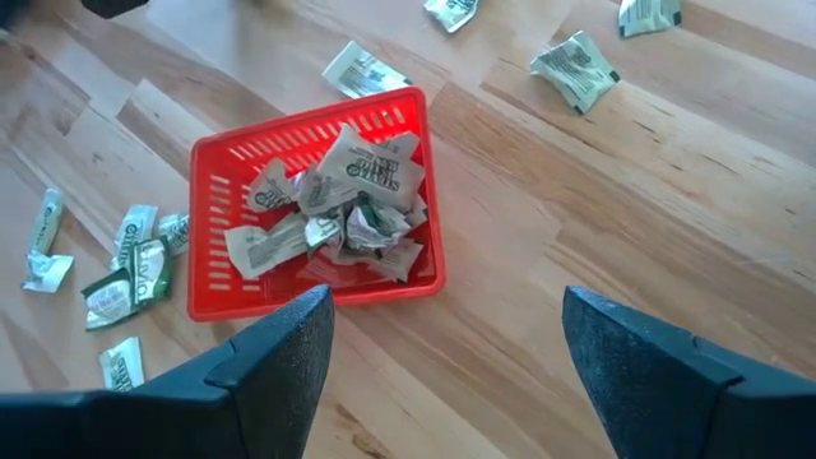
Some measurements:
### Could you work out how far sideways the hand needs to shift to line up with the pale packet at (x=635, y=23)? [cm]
right 13 cm

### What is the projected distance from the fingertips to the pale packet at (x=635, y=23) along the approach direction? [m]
approx. 0.19 m

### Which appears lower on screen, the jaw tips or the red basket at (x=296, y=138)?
the jaw tips

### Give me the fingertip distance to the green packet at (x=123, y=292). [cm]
approx. 32 cm

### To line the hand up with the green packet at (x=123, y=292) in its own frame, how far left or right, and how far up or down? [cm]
left 24 cm and down 10 cm

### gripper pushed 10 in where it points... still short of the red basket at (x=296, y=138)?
no

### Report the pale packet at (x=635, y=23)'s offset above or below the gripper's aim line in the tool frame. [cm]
up 9 cm

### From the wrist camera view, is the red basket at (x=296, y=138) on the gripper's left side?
yes

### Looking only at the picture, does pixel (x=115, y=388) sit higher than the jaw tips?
no

